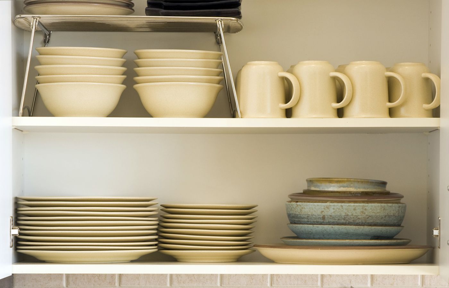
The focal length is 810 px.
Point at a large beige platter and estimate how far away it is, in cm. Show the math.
Position in the image: (342, 254)
Opposite edges: (253, 246), (428, 250)
Apparent size = sqrt((428 - 253)^2 + (250 - 246)^2) = 175 px
Physical size ≈ 33.2 cm
Depth = focal length * physical size / apparent size = 810 * 33.2 / 175 = 153.7 cm
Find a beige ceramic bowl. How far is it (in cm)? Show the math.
Position in the image: (79, 69)
Opposite edges: (34, 68), (125, 70)
Apparent size = sqrt((125 - 34)^2 + (70 - 68)^2) = 91 px
Physical size ≈ 17.5 cm
Depth = focal length * physical size / apparent size = 810 * 17.5 / 91 = 155.8 cm
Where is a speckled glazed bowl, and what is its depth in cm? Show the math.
Position in the image: (345, 213)
Opposite edges: (287, 212), (405, 214)
Apparent size = sqrt((405 - 287)^2 + (214 - 212)^2) = 118 px
Physical size ≈ 22.4 cm
Depth = focal length * physical size / apparent size = 810 * 22.4 / 118 = 153.8 cm
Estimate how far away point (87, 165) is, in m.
1.74
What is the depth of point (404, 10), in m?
1.74
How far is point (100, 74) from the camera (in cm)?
158.0
